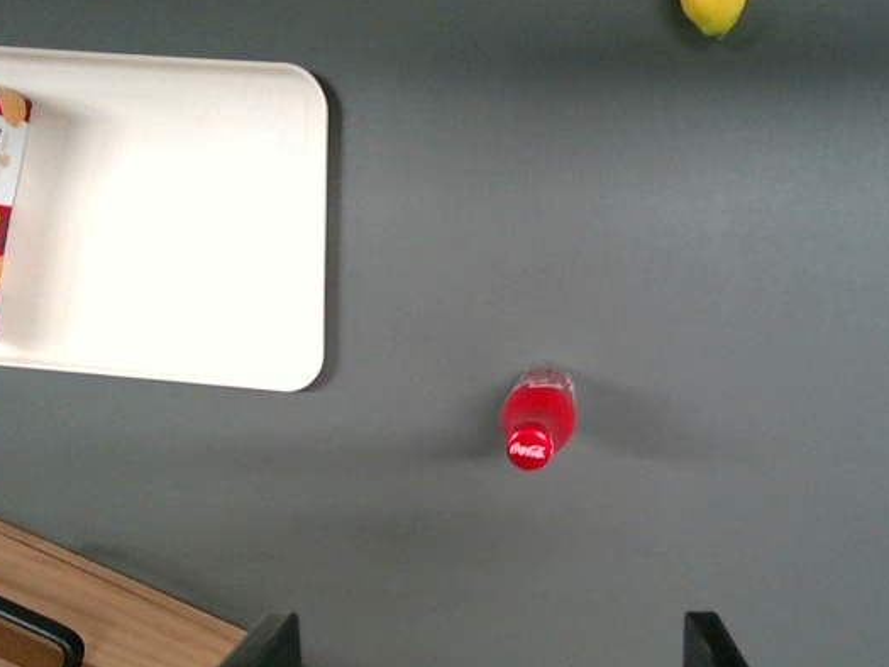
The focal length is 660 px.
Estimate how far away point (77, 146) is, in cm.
54.4
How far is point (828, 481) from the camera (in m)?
0.552
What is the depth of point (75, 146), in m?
0.544
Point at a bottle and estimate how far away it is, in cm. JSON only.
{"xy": [539, 407], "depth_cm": 45.0}
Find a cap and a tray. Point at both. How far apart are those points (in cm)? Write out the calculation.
Cap: at (530, 449), depth: about 40.9 cm
Tray: at (166, 248), depth: about 55.3 cm
Difference across the image: about 34.9 cm
Depth difference = 55.3 - 40.9 = 14.4 cm
Total distance = sqrt(difference across the image^2 + depth difference^2) = sqrt(34.9^2 + 14.4^2) = 37.8 cm
